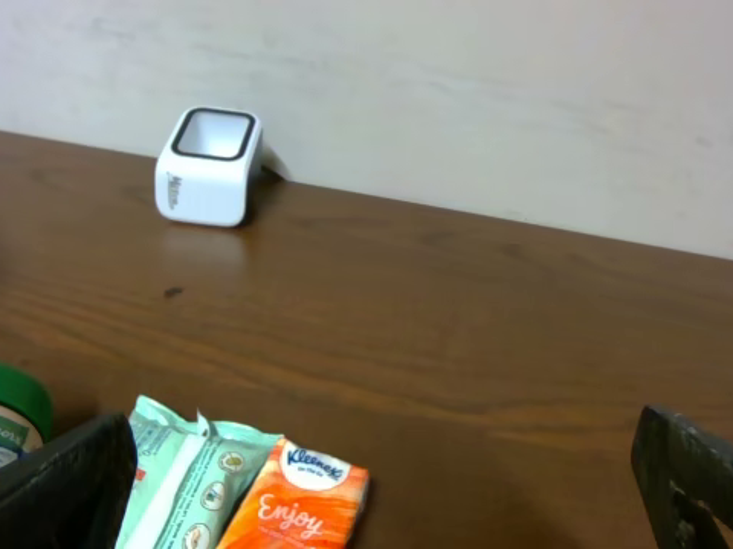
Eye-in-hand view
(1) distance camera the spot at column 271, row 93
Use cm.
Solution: That's 57.9 centimeters.
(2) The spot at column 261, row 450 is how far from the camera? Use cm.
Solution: 25.5 centimeters from the camera.
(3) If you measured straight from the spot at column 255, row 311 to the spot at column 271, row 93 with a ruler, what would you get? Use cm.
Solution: Best guess: 30.5 centimeters.
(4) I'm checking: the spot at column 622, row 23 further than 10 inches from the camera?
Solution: yes
